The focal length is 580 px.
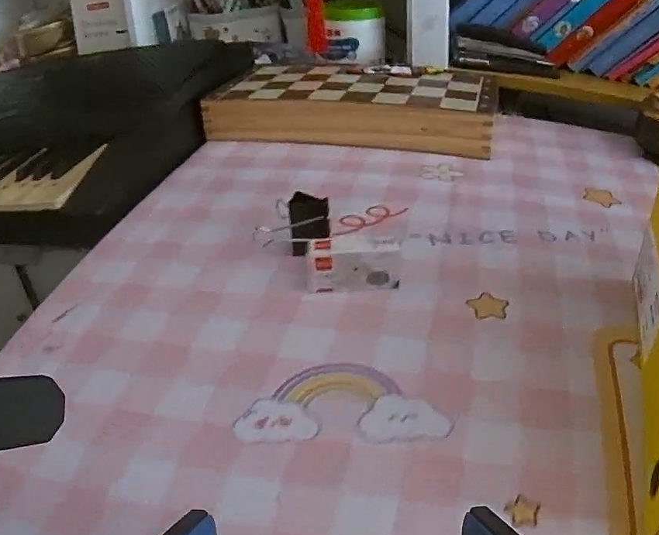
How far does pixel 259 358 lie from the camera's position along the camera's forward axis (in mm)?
312

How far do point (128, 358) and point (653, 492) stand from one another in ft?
0.928

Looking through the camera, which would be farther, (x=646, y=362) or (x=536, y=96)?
(x=536, y=96)

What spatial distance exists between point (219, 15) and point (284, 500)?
0.736 m

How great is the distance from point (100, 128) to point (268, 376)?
406 millimetres

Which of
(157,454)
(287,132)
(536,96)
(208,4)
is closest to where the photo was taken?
(157,454)

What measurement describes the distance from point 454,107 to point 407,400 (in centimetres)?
31.9

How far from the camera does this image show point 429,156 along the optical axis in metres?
0.524

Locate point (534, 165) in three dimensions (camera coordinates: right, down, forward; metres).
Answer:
(0.185, -0.099, 0.506)

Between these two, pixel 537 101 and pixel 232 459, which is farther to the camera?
pixel 537 101

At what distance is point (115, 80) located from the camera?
65.9 cm

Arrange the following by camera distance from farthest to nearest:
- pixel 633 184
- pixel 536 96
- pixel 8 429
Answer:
pixel 536 96 > pixel 633 184 > pixel 8 429

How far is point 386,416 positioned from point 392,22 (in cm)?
67.5

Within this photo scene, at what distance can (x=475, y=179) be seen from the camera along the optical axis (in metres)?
0.483

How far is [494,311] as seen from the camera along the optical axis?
0.335 meters

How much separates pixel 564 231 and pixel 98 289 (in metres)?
0.337

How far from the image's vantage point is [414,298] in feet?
1.145

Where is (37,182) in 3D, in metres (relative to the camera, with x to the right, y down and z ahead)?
(-0.285, -0.095, 0.520)

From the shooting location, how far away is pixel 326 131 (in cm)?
54.2

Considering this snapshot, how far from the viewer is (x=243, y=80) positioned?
61.2cm

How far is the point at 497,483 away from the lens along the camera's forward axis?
9.29 inches

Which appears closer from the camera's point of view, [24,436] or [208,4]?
[24,436]

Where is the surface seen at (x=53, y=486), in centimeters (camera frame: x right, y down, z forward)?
(-13.6, 10.1, 24.5)
